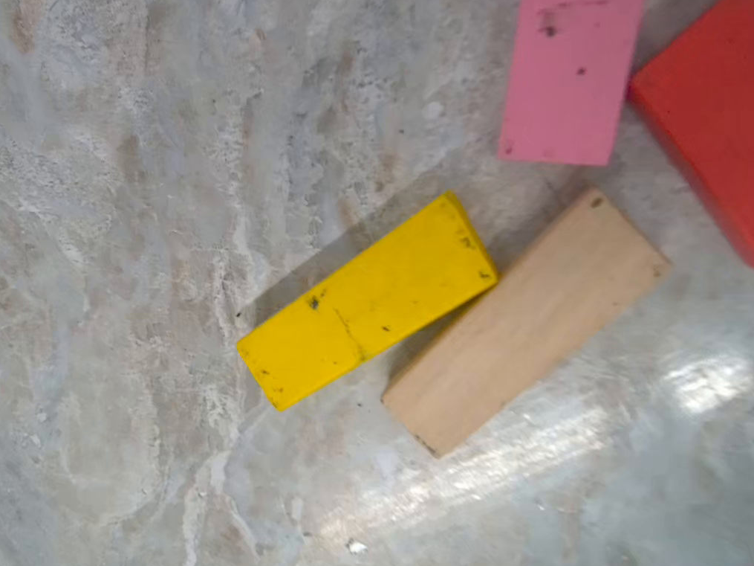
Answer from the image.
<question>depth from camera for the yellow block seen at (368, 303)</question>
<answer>The camera is 6.6 inches from the yellow block seen at (368, 303).</answer>
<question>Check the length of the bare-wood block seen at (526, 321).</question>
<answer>I'd guess 3.5 inches.</answer>
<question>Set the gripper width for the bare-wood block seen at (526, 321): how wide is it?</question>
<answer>The bare-wood block seen at (526, 321): about 1.2 inches.</answer>
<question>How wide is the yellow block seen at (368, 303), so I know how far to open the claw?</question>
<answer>Something like 1.2 inches.</answer>
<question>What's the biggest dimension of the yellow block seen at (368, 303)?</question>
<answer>I make the yellow block seen at (368, 303) about 3.6 inches.</answer>
